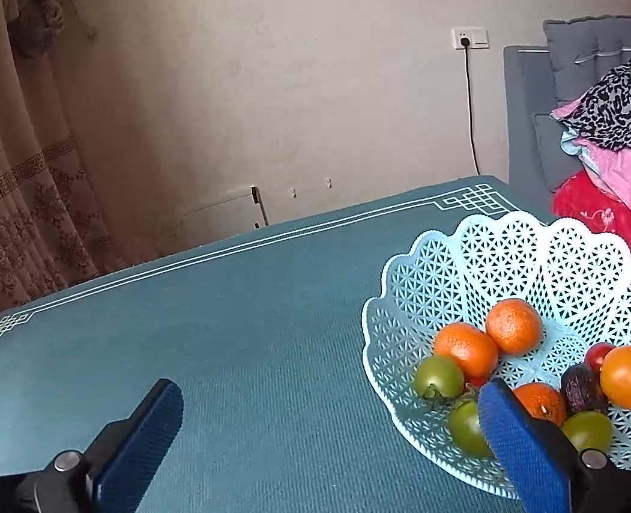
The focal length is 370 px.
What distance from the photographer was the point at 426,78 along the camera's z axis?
4.230 feet

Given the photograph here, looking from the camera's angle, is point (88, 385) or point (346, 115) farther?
point (346, 115)

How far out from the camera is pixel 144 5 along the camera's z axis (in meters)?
0.951

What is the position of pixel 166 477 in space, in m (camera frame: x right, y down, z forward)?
(-0.099, 0.142, 0.195)

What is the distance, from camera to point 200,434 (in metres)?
0.223

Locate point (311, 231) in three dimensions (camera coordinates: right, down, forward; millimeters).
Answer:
(-4, -29, 432)

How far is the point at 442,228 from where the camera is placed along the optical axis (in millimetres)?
381

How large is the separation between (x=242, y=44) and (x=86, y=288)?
1030mm

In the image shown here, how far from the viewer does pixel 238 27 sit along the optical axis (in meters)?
1.078

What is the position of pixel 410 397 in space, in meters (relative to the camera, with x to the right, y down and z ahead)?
(0.052, 0.076, 0.186)

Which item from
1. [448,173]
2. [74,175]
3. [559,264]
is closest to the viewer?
[559,264]

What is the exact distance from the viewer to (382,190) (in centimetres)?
147.7

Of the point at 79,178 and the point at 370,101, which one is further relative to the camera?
the point at 370,101

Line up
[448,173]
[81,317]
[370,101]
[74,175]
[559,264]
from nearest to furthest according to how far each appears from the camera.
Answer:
1. [559,264]
2. [81,317]
3. [74,175]
4. [370,101]
5. [448,173]

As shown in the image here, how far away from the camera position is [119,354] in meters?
0.305

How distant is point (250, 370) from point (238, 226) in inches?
46.81

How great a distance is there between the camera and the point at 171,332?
0.320 metres

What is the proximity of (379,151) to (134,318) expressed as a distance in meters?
1.229

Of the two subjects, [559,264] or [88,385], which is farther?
[88,385]

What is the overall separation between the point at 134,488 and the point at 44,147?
1.317 metres

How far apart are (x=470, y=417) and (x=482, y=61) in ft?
5.169

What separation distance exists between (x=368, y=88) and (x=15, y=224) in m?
1.218

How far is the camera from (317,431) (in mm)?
212
